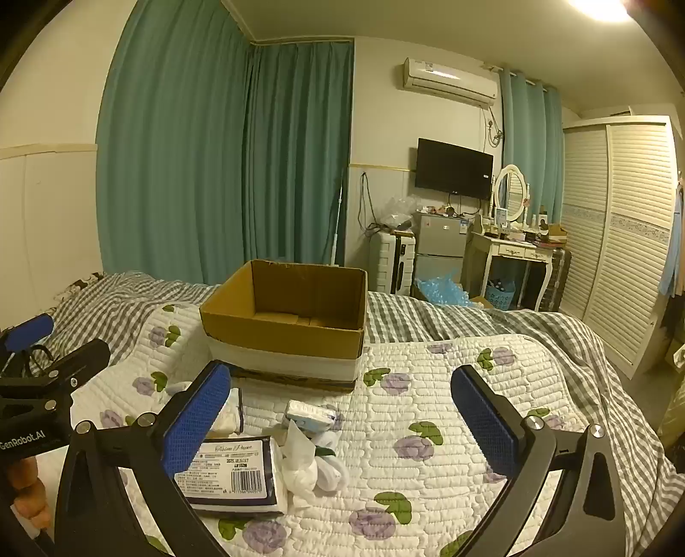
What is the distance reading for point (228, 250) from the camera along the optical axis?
1.95m

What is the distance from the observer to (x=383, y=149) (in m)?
1.99

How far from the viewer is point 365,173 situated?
2060 mm

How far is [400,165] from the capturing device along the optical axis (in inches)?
79.62

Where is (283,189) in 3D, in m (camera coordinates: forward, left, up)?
(2.142, 0.502, 0.849)

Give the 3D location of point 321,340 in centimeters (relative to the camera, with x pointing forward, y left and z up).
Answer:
(31.2, 2.4, -6.4)

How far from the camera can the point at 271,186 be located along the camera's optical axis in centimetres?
212.3

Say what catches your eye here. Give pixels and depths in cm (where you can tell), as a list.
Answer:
- small wrapped pack (311, 414): 25.6 cm
- wardrobe (621, 232)
- dressing table (514, 249): 179.5 cm
- tissue pack (233, 474): 19.0 cm
- small fridge (441, 242): 184.7 cm
- quilt (446, 400)

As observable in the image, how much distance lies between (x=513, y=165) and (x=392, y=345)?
2376 mm

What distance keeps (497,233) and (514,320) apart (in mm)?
1770

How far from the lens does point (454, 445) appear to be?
0.26m

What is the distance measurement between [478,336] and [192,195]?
1592mm

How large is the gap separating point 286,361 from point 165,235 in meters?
1.22

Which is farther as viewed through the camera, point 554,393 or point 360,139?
point 360,139

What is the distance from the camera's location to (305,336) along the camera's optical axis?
0.31 m

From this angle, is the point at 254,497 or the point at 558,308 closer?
the point at 254,497

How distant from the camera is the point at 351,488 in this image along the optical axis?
0.22 metres

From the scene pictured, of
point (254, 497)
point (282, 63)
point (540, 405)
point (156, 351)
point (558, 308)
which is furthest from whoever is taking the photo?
point (558, 308)
